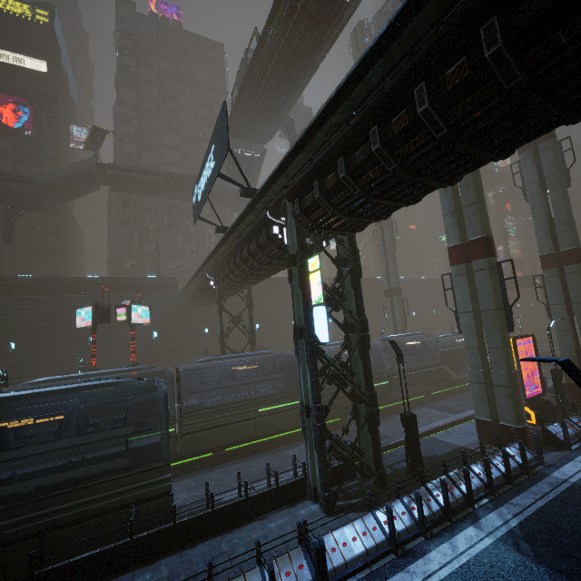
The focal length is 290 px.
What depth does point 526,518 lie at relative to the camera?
9.11 metres

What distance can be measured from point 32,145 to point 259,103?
116ft

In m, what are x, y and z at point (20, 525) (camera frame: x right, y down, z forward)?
(-7.90, 6.87, 8.50)

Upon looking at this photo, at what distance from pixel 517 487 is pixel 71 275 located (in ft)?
174

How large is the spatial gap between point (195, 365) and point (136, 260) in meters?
18.9

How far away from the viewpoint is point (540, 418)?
1402 cm

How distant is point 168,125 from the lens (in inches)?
1863

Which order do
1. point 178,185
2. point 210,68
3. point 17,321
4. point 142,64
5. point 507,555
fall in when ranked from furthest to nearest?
point 210,68 > point 142,64 > point 178,185 > point 17,321 > point 507,555

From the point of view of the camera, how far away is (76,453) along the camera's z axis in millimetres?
11195

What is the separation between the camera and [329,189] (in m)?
9.09

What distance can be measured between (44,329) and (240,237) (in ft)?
83.4

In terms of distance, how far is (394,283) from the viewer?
33250 millimetres

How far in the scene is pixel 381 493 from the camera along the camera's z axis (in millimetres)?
11133

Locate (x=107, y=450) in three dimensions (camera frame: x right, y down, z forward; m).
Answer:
(-9.50, 8.32, 15.09)

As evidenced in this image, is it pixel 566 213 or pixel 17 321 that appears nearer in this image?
pixel 566 213

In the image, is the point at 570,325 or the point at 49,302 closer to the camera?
the point at 570,325

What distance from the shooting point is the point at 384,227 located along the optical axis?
113 feet

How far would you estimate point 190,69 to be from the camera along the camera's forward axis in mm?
52406

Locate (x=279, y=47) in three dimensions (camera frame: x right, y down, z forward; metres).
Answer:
(-0.92, -19.64, 23.50)

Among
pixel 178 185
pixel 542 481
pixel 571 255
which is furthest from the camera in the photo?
pixel 178 185

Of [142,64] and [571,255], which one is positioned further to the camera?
[142,64]

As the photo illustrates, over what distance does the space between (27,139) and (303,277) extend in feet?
167

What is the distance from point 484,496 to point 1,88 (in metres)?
63.2
